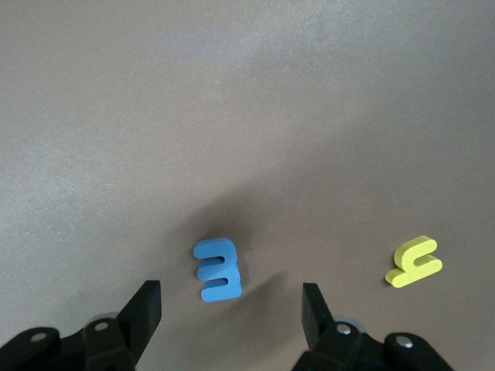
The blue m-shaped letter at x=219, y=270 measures 2 centimetres across.
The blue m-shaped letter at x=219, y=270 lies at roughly 17 centimetres from the camera.
